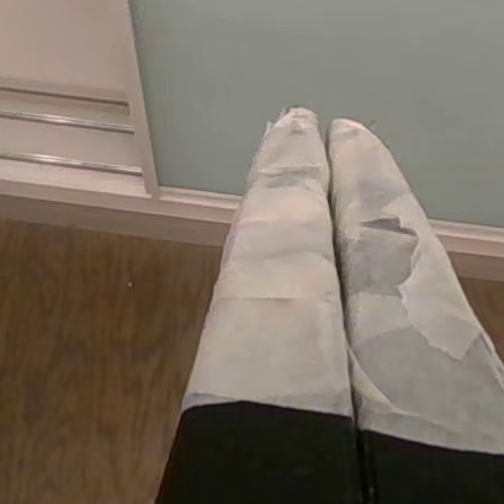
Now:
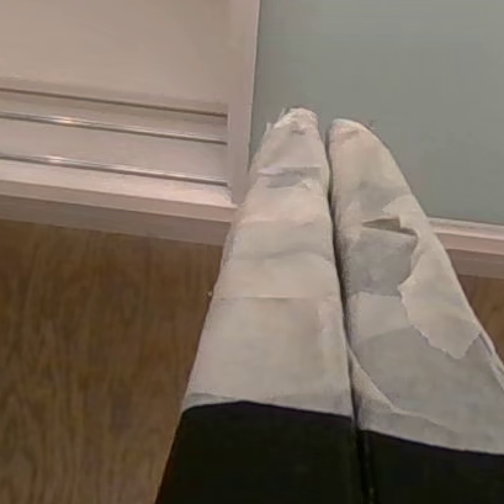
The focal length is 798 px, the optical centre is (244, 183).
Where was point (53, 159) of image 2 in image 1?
out of view
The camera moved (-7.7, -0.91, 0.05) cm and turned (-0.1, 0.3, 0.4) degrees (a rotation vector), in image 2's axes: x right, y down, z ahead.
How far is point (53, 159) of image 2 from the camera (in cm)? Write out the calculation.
Match in image 1: out of view, so can't triangulate
Estimated depth ~ 70.0 cm
